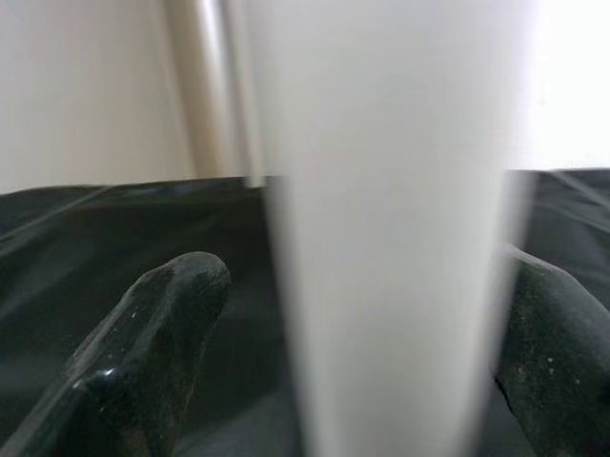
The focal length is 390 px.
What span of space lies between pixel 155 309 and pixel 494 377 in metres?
0.06

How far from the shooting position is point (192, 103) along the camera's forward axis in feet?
2.65

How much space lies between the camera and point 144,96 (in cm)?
83.6

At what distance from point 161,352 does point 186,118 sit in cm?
83.2

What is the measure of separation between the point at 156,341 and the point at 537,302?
6.8 centimetres

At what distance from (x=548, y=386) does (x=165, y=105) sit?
0.91 m

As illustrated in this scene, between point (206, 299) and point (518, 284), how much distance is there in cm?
6.3

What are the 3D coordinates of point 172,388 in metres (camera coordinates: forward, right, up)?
(0.068, -0.023, -0.029)

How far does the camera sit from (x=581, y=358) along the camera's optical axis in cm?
6.1

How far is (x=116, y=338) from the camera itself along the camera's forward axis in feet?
0.20

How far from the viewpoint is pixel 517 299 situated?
72 millimetres

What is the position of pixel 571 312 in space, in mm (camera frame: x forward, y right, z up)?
(66, 46, -15)

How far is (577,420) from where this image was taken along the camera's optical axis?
0.06 meters

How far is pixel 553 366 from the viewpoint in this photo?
66mm

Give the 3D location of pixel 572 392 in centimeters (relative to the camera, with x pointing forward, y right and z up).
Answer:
(6.3, 4.4, -2.8)

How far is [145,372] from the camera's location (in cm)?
6.1

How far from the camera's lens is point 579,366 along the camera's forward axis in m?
0.06
